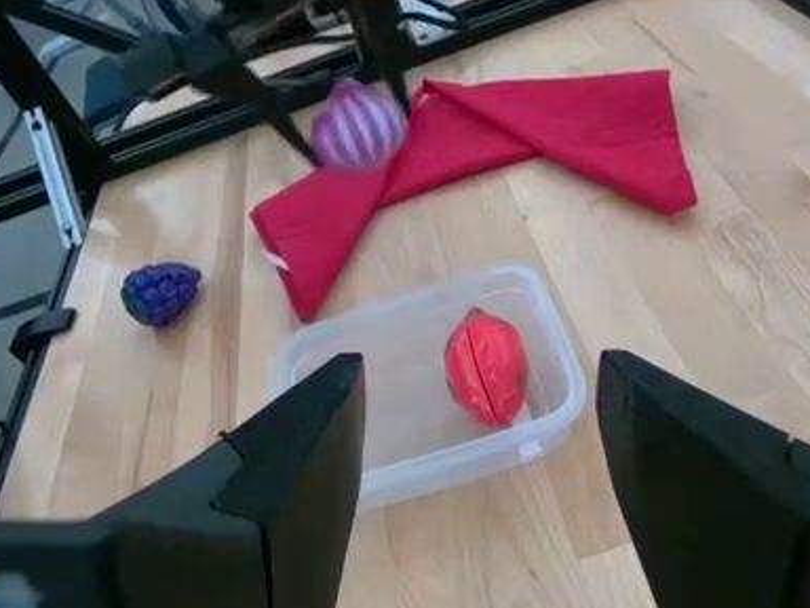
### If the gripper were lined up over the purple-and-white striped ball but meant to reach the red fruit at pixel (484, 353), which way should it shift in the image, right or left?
Right.

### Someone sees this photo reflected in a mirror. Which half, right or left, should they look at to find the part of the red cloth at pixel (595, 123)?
Left.

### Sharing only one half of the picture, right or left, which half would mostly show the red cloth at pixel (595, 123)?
Right.

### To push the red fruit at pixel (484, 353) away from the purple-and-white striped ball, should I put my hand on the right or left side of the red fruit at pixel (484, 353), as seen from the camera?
Left.

